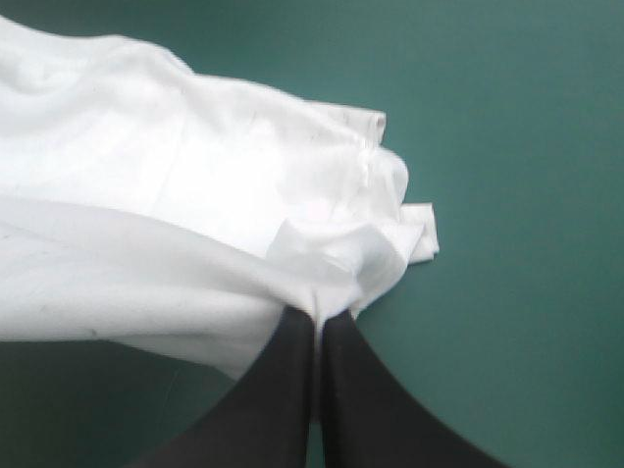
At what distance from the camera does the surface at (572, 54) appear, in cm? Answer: ~33.7 cm
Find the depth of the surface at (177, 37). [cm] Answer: ~36.3 cm
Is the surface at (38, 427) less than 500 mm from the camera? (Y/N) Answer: Y
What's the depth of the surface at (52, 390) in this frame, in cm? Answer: ~29.7 cm
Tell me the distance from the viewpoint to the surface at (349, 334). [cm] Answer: ~10.2 cm
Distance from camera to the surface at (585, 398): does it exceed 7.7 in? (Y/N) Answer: Y
